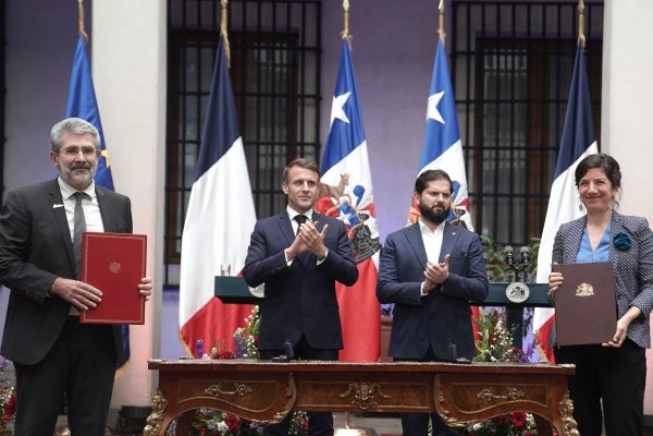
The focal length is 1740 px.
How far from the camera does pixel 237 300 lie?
409 inches

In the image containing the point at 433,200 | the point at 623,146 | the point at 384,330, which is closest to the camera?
the point at 433,200

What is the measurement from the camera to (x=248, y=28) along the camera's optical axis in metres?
15.2

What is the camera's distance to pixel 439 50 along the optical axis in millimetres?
12957

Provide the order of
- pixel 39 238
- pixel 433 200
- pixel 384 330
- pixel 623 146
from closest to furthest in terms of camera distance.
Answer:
pixel 39 238
pixel 433 200
pixel 623 146
pixel 384 330

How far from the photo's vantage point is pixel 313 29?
15.2 metres

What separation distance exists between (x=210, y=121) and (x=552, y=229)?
8.68ft

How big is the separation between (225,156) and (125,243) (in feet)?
17.5

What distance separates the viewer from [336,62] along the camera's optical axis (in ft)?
49.7

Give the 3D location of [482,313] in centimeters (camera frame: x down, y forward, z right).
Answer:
(66, 1206, 108)

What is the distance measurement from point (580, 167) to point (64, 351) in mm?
2642

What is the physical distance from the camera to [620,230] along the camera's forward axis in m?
8.32

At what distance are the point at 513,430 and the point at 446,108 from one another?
3.37 meters

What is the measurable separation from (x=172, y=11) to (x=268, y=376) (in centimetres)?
795

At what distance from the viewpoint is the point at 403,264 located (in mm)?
9143

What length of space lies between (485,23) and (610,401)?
24.7ft

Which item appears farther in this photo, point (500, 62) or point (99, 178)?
point (500, 62)

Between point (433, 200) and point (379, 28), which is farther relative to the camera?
point (379, 28)

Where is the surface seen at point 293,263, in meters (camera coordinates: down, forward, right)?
(0.24, 9.12, -0.17)

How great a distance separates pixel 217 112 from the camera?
42.4 ft

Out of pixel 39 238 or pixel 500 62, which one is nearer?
pixel 39 238

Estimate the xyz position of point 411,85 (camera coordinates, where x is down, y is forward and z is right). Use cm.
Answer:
(-115, 1517, 74)

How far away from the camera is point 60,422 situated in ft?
41.8
